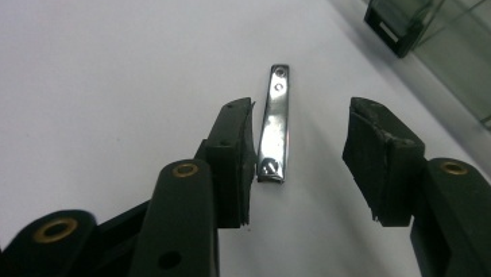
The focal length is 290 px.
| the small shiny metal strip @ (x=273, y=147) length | 5.6 centimeters. |
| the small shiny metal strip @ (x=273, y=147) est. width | 1.0 centimeters. |
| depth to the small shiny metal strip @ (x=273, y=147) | 12.8 centimeters. |
